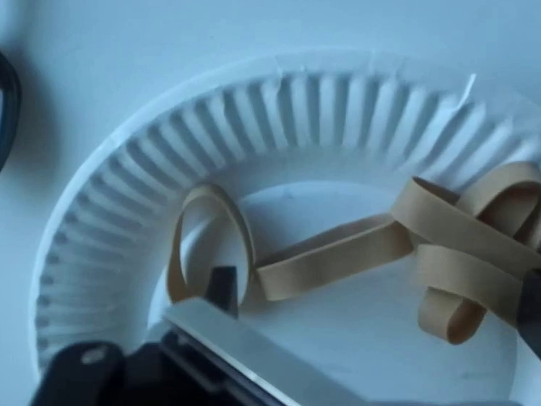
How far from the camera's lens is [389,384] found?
202 millimetres

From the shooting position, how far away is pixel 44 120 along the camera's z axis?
0.641ft

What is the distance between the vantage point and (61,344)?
0.670 ft

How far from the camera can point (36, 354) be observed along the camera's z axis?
8.02 inches

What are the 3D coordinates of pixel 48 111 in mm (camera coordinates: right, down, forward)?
(-80, -33, 194)

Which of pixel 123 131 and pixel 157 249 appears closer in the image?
pixel 123 131

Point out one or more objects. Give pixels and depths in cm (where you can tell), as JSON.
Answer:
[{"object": "flat tan band", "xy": [336, 256]}, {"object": "white paper plate", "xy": [321, 104], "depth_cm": 16.7}]

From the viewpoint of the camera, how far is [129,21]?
7.08 inches

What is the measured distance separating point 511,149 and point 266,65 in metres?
0.08

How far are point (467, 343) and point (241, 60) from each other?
0.425ft

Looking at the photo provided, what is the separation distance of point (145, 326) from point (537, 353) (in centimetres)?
14.0

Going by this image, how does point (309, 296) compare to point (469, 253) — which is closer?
point (469, 253)

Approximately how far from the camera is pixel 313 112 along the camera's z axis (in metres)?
0.17

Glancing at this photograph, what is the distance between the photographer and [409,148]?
0.561ft

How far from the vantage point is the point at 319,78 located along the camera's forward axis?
6.37 inches

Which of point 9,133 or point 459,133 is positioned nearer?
point 459,133

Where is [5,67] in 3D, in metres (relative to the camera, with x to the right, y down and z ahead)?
(-0.091, -0.046, 0.185)

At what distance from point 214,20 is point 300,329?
0.12m
